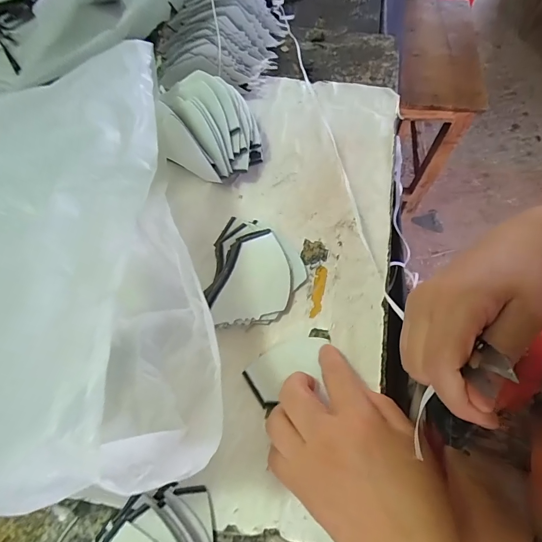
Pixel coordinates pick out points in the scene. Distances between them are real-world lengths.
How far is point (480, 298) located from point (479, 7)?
2.039 m

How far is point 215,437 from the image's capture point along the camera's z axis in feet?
0.615

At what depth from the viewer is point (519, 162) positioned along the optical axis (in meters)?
1.301

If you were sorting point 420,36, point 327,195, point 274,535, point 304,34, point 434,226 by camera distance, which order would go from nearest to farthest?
point 274,535, point 327,195, point 304,34, point 420,36, point 434,226

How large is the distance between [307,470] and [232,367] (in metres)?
0.102

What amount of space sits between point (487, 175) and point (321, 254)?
3.983ft

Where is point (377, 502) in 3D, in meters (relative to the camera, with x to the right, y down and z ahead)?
(0.058, 0.126, 0.201)

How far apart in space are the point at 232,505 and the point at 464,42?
97.8 cm

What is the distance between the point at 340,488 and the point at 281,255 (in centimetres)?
18.6

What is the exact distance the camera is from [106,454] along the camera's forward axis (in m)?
0.161

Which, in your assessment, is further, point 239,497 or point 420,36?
point 420,36

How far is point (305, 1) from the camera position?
49.3cm

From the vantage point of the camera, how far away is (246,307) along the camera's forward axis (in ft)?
1.024

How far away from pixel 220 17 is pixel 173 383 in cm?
35.0

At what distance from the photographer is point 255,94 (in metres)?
0.419

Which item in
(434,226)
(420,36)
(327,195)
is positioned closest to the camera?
(327,195)

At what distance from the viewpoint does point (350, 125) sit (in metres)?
0.404

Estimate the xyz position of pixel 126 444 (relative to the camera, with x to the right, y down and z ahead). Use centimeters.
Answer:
(-6.7, 8.1, 17.1)

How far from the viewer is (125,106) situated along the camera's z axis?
24.5cm

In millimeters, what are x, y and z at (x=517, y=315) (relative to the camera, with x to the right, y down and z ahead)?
(134, 24, 201)

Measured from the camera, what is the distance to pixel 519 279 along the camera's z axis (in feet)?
0.682

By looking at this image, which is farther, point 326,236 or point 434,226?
point 434,226
